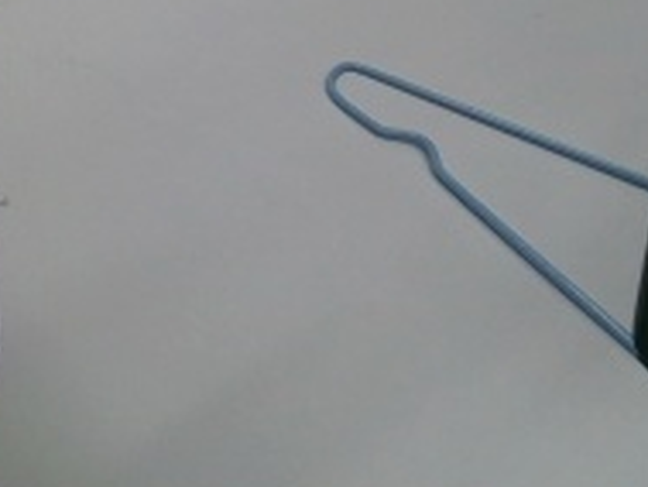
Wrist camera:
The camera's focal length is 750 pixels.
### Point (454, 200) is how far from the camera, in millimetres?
About 325 mm

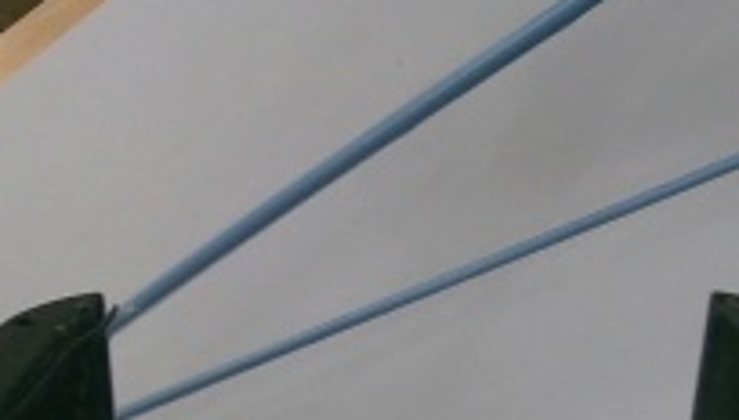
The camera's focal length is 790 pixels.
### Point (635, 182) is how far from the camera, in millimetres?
About 298 mm

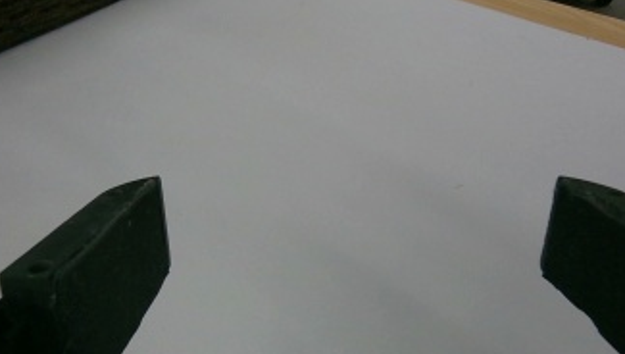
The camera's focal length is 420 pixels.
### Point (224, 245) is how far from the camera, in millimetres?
About 237 mm

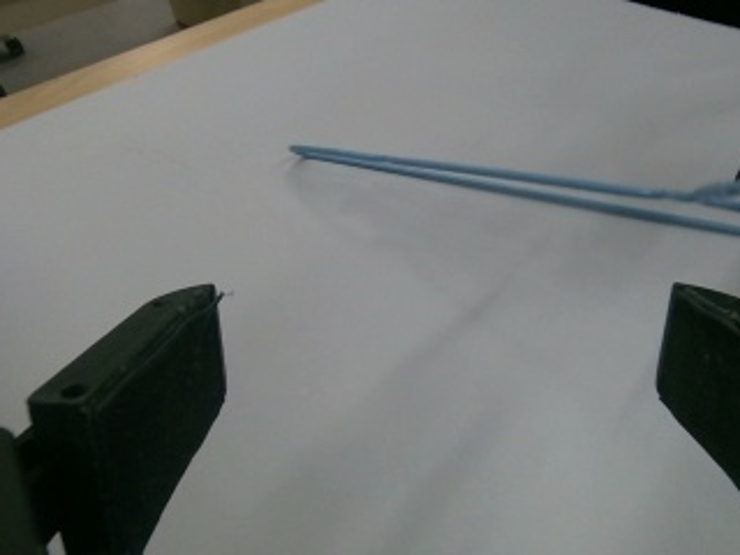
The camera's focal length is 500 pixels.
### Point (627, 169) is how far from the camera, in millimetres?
About 300 mm

